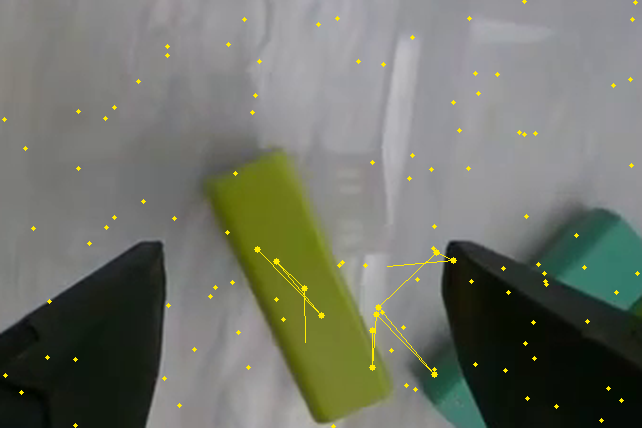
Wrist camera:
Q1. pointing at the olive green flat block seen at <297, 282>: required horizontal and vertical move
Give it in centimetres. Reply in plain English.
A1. The offset is 0.6cm right and 3.3cm down.

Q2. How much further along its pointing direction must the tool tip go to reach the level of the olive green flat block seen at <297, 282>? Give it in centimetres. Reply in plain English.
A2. 5.4cm.

